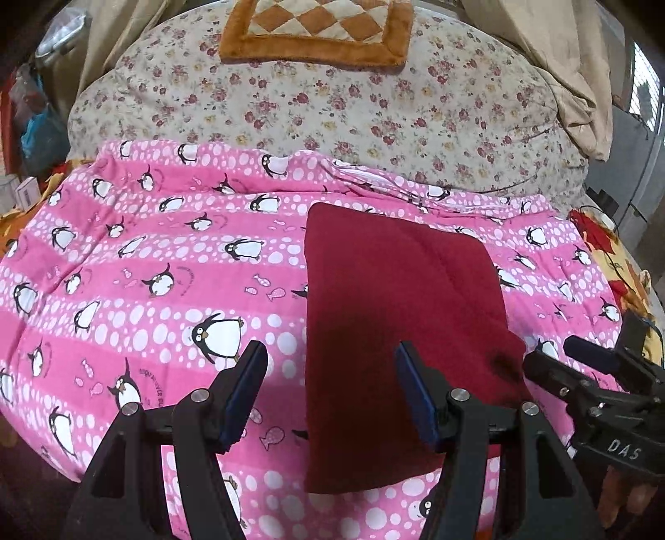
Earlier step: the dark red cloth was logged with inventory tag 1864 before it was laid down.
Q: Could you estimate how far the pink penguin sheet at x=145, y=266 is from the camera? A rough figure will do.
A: I'd estimate 0.27 m.
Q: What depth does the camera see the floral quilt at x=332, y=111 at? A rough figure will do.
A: Depth: 0.44 m.
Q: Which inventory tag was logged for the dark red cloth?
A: 1864
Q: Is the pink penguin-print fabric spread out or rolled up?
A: It is spread out.
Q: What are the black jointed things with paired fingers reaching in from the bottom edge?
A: Robot grippers
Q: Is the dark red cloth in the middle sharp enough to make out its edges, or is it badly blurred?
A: It is sharp enough for its edges to be made out clearly.
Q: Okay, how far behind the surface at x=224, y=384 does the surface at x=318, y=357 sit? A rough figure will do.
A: Around 0.09 m, I think.
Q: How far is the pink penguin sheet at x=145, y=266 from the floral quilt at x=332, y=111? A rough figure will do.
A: Looks like 0.44 m.
